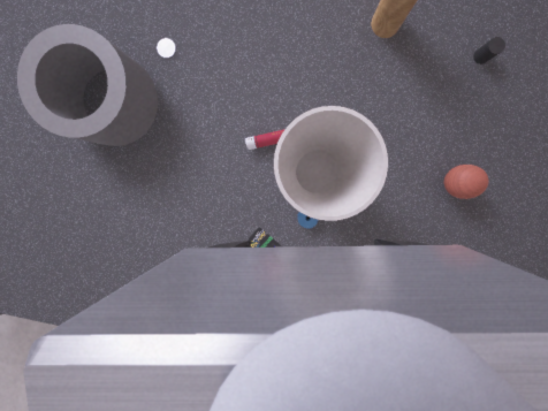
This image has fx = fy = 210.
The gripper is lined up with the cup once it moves 0.030 meters right and 0.069 meters up.
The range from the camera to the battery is 0.245 meters.
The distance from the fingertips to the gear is 0.097 meters.
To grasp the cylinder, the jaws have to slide right.
